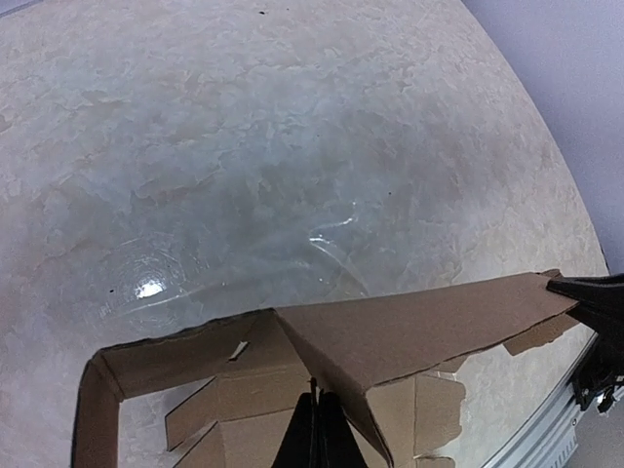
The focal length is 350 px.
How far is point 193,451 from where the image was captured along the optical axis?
211 mm

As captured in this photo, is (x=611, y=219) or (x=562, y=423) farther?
(x=611, y=219)

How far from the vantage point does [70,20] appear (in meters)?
0.27

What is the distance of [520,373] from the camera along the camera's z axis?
33.0 cm

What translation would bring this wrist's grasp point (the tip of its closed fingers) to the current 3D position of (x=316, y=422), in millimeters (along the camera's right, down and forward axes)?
(0, -5, -19)

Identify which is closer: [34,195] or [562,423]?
[34,195]

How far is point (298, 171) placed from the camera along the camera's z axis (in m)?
0.31

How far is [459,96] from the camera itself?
0.43m

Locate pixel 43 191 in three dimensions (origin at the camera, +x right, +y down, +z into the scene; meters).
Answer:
(-0.228, -0.036, 0.228)

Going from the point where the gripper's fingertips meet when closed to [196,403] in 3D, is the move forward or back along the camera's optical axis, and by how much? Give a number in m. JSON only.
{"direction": "forward", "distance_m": 0.125}

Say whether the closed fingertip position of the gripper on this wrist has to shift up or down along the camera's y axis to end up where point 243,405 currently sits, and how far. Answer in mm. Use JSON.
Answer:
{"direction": "down", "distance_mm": 69}

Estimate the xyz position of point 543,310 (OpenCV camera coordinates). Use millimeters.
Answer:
(100, 33, 124)

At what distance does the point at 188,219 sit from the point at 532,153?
496 millimetres

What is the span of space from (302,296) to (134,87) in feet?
0.83

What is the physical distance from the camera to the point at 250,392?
218 mm

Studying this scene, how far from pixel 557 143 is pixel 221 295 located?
0.66 meters

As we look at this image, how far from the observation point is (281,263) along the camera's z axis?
28.0 centimetres

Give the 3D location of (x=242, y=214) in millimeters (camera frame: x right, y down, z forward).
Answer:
(-58, -16, 281)

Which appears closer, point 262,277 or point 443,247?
point 262,277

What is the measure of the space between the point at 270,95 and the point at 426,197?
7.58 inches

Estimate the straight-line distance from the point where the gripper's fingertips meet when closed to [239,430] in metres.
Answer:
0.16

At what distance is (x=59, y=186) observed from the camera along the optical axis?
0.769 feet

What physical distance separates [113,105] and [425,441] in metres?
0.43

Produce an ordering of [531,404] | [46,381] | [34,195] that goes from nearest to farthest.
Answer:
[46,381]
[34,195]
[531,404]

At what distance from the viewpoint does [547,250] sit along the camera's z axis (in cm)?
40.3

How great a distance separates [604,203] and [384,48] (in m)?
0.50

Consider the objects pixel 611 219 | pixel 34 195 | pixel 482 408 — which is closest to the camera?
pixel 34 195
